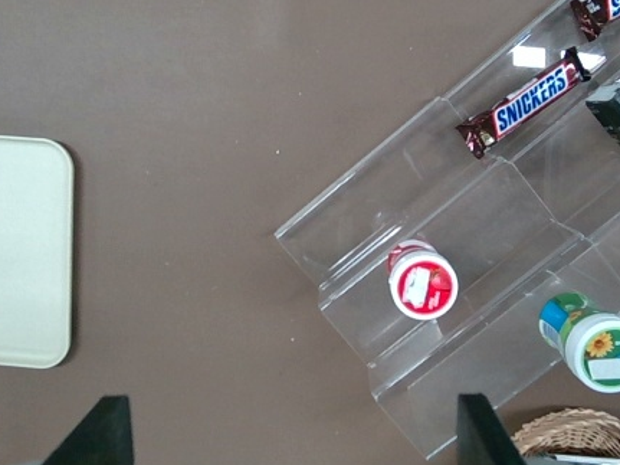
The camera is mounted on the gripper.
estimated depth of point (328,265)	61.5 cm.
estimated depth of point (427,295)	40.7 cm.
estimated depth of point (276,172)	60.9 cm.
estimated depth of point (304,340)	63.7 cm.
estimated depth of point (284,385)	64.9 cm.
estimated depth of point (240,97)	59.7 cm.
